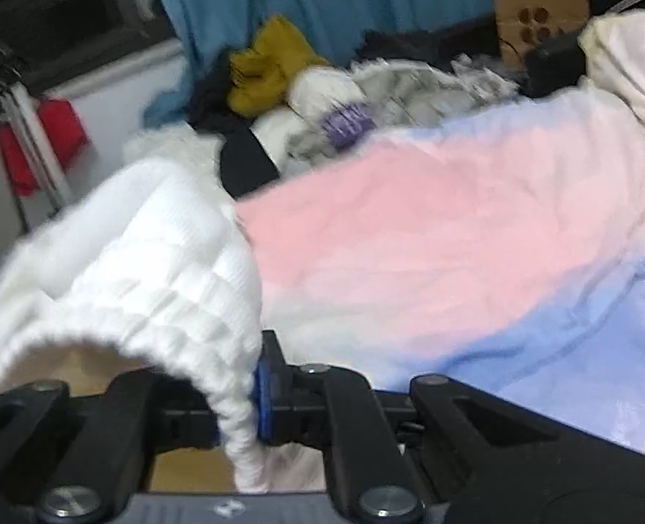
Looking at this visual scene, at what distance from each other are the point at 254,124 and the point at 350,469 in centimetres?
122.0

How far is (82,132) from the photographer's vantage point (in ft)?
5.037

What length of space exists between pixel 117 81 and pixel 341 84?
819 mm

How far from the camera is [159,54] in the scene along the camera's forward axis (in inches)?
61.48

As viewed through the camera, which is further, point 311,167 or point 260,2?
point 260,2

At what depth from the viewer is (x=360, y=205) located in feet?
1.854

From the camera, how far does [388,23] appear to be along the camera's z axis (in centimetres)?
163.2

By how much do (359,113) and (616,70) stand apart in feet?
2.004

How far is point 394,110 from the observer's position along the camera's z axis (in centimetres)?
116.6

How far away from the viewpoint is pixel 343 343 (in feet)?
1.343

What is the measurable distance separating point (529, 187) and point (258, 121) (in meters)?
0.844

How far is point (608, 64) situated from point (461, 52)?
40.78 inches

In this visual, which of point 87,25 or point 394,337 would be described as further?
point 87,25

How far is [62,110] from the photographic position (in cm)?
147.1

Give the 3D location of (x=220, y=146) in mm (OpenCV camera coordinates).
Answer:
(-236, -269, 1229)

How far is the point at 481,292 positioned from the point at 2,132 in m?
1.392

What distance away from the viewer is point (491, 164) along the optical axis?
1.835 feet

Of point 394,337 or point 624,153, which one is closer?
point 394,337

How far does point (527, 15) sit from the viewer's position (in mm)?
1442

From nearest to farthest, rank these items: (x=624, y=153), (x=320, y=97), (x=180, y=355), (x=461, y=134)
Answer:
(x=180, y=355), (x=624, y=153), (x=461, y=134), (x=320, y=97)

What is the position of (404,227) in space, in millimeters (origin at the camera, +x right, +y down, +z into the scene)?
(79, -32, 517)

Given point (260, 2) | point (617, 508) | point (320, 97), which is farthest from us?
point (260, 2)

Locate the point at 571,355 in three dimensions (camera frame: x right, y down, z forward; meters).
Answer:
(0.170, 0.064, 0.336)
